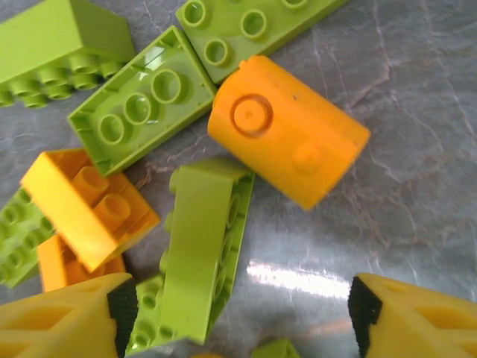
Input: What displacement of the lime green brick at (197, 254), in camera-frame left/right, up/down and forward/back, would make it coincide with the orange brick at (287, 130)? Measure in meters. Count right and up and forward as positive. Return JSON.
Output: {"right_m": 0.028, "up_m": 0.040, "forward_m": -0.015}
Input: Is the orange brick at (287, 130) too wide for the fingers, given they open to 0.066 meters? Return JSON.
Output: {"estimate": false}
